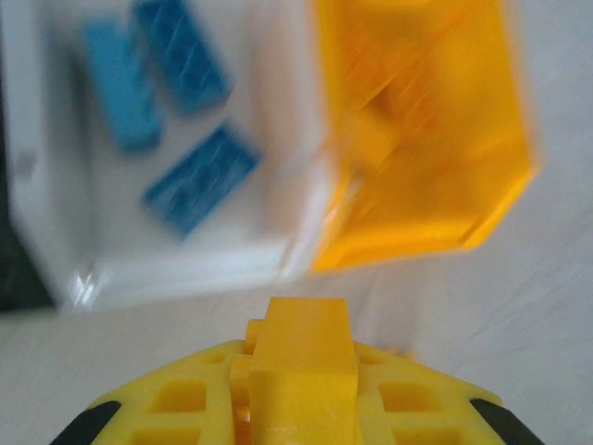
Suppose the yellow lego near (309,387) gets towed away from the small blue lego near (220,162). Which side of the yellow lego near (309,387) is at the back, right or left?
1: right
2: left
2
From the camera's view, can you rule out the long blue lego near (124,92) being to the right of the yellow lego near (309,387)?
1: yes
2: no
1
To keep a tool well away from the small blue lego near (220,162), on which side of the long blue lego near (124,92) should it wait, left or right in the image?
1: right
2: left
2
